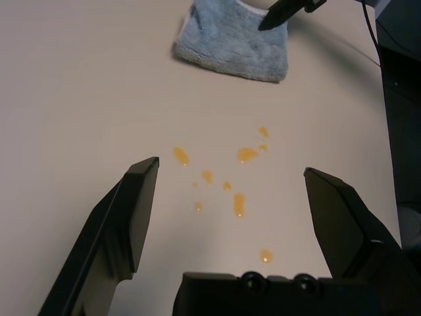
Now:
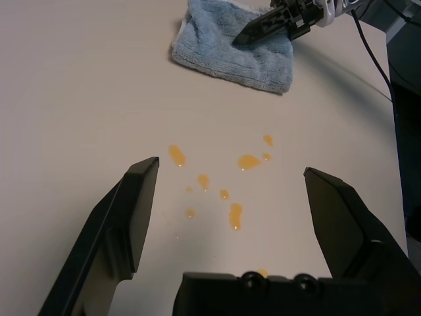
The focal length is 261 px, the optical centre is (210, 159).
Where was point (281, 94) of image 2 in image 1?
[278, 82]
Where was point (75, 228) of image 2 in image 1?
hidden
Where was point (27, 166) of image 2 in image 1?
[57, 161]
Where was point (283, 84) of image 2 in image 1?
[281, 70]
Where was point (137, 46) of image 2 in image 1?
[141, 43]
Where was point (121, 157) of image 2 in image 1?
[138, 147]
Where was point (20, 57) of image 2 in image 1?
[37, 62]
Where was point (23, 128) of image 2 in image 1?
[49, 127]
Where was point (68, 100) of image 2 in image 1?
[85, 99]
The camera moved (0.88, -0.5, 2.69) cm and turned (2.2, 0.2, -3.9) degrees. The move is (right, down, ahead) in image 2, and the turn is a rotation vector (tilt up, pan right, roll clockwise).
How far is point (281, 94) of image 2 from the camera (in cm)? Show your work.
Same point in image 1: (278, 82)
Lens distortion: small
Without the rotation = (278, 82) rotated by (-2.2, -0.2, 3.9) degrees = (281, 98)
Disparity in y = 98 - 94 = 4 px, too small to triangulate
Depth ~ 34.3 cm
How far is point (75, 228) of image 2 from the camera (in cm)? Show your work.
Same point in image 1: hidden, so can't triangulate
Depth ~ 19.9 cm
